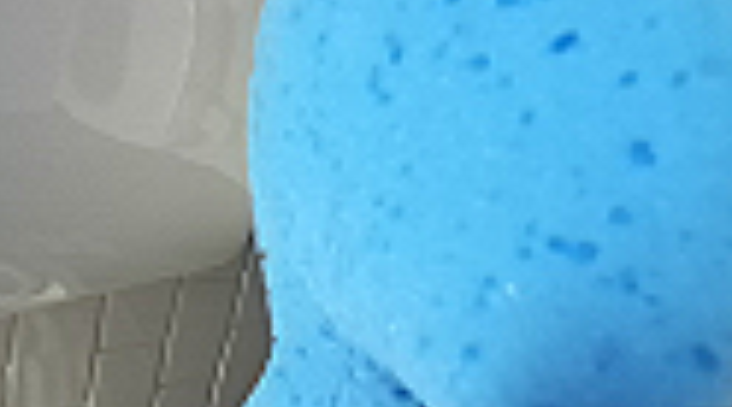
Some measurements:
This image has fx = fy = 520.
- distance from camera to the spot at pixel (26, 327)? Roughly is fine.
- I'd estimate 22 inches.
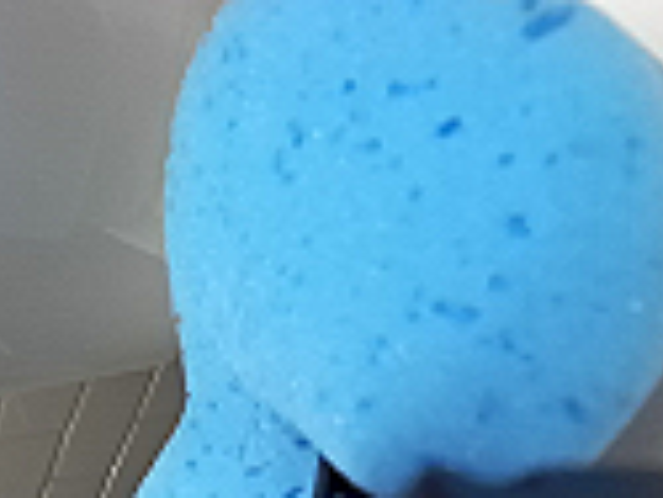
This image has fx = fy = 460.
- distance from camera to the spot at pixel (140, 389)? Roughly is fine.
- I'd estimate 22 inches.
